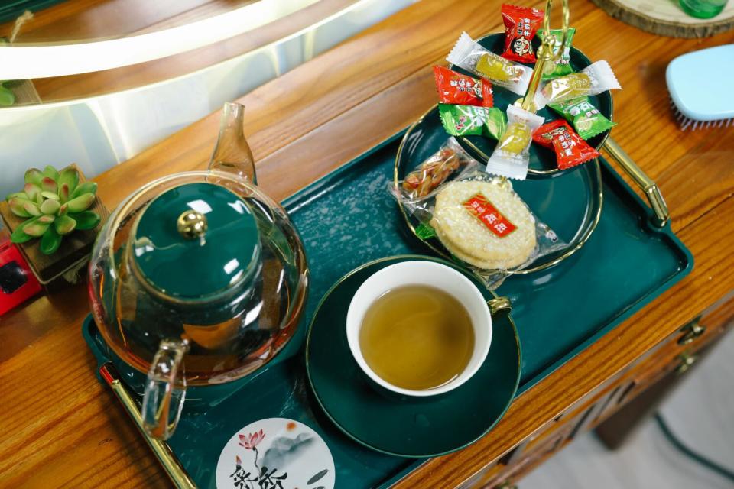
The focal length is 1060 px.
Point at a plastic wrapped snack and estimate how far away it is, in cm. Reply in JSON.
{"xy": [484, 225], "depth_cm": 78.4}
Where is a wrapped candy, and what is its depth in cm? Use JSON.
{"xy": [489, 65], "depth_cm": 78.0}
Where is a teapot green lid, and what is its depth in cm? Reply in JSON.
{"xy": [196, 241], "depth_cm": 61.4}
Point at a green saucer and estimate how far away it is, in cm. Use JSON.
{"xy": [405, 412], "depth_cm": 72.7}
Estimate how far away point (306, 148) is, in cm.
85.0
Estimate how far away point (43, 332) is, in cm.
78.1
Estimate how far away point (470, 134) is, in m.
0.766
